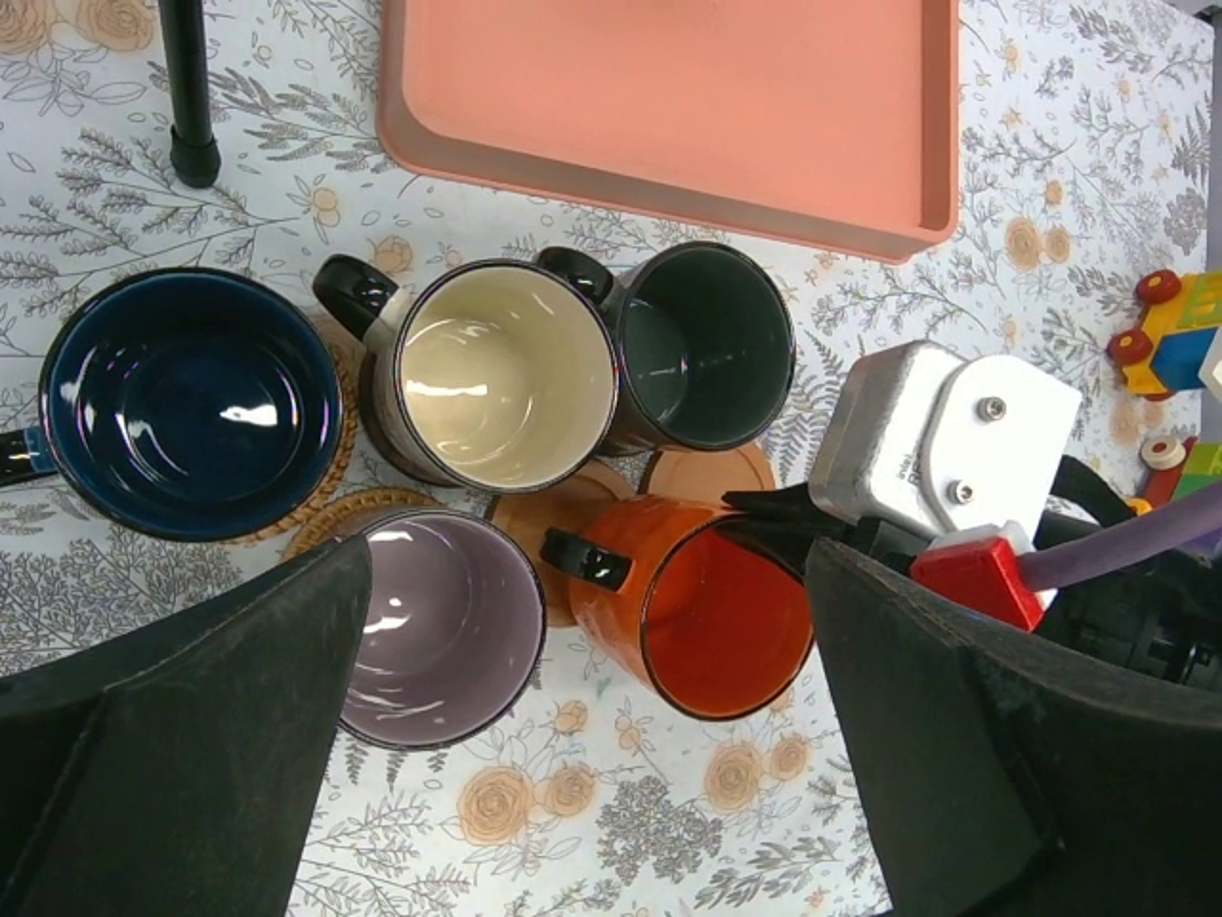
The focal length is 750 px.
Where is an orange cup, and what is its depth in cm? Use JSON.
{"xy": [684, 606], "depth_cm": 37.4}
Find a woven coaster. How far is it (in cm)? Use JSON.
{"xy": [375, 497], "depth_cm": 34.9}
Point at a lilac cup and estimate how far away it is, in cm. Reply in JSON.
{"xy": [455, 621], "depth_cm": 35.5}
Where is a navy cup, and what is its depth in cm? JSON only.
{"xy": [188, 390], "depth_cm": 30.9}
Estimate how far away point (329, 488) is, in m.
0.342
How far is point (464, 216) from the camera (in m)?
0.372
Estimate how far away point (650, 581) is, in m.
0.288
